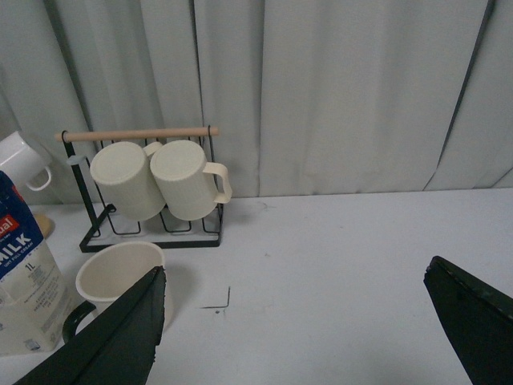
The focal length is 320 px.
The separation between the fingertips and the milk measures 0.34 m.
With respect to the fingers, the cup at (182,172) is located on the left.
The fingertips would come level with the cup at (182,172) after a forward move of 0.30 m.
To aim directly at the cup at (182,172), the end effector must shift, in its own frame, down.
